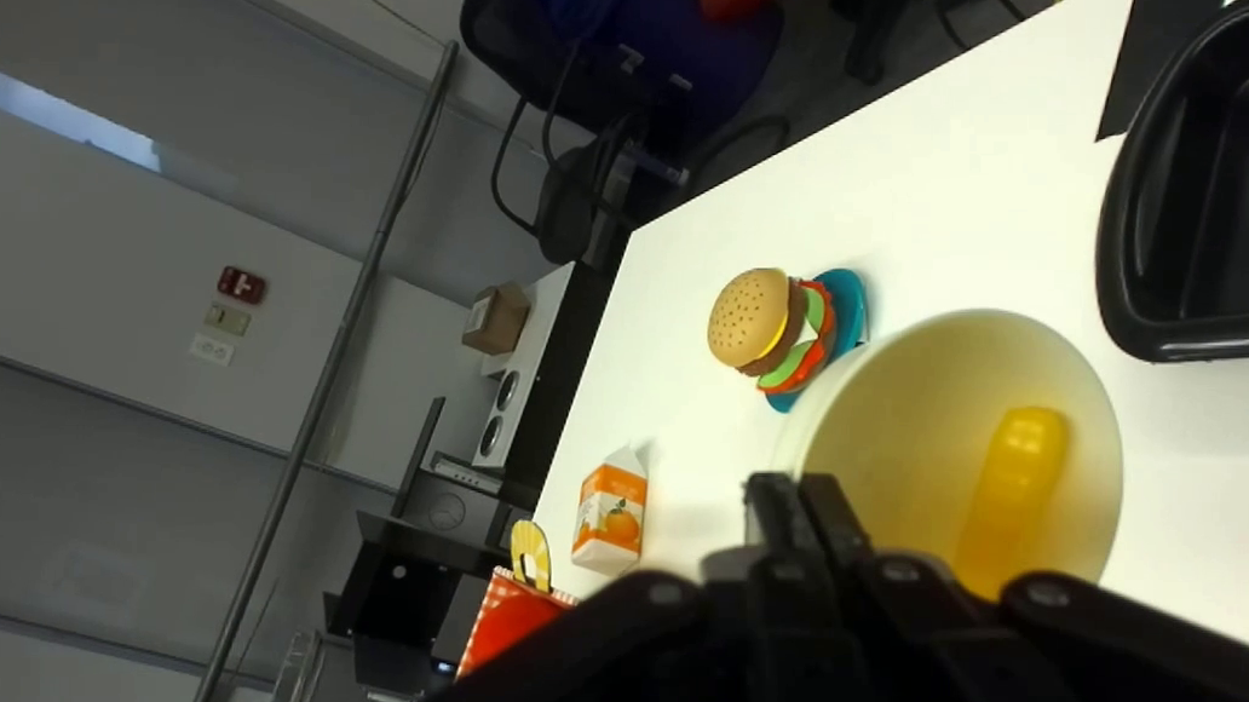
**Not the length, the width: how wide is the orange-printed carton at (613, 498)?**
52 mm

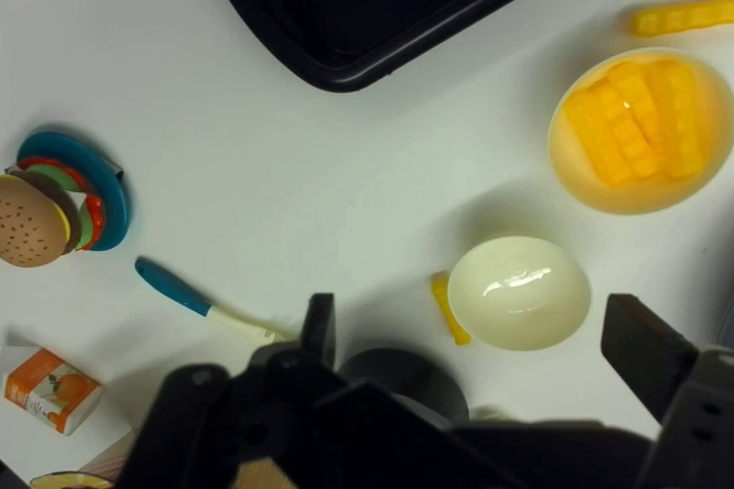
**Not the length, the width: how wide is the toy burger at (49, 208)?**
98 mm

